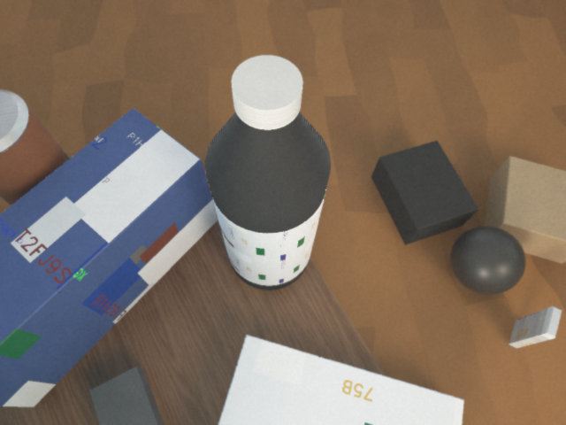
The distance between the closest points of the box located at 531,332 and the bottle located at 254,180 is 0.170 m.
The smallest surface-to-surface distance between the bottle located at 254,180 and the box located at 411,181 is 0.079 m.
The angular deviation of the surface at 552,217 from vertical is 90°.
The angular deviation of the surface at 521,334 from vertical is 0°.
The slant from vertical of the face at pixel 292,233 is 0°.
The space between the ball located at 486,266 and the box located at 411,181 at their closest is 0.012 m.
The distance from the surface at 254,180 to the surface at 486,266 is 0.203 m.
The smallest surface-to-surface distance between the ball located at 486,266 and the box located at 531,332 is 0.023 m.
